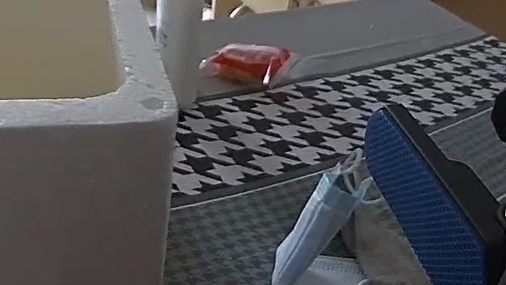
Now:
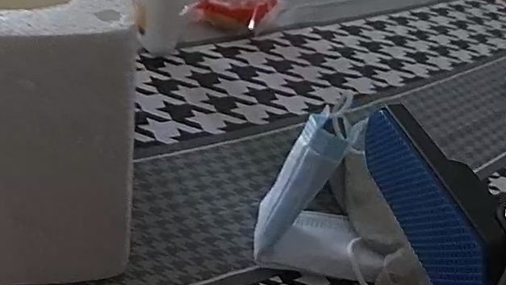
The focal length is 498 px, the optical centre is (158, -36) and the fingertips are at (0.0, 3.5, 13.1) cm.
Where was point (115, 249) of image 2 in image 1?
out of view
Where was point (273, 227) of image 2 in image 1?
[289, 273]
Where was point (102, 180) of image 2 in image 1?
[140, 236]
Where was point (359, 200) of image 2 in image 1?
[367, 245]
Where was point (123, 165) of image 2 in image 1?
[159, 220]
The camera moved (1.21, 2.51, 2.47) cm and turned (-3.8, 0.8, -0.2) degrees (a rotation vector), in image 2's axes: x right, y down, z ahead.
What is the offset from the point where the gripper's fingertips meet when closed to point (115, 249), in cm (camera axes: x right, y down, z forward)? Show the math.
Match in image 1: out of view, so can't triangulate
Depth by eye ≈ 21.6 cm
Right of the camera ≈ -2.1 cm
Down from the camera ≈ 14.1 cm
From the fingertips = (right, down, depth) - fingertips = (-2.1, 14.1, 21.6) - (0.0, 3.5, 13.1) = (-2.1, 10.6, 8.5) cm
Would closing now pinch that exact spot? no
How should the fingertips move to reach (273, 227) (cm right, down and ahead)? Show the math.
Match in image 1: (289, 273)
Lens distortion: too large to triangulate
Depth by eye ≈ 23.4 cm
Right of the camera ≈ 6.2 cm
Down from the camera ≈ 14.0 cm
From the fingertips = (right, down, depth) - fingertips = (6.2, 14.0, 23.4) - (0.0, 3.5, 13.1) = (6.2, 10.5, 10.3) cm
Would closing now pinch that exact spot? no
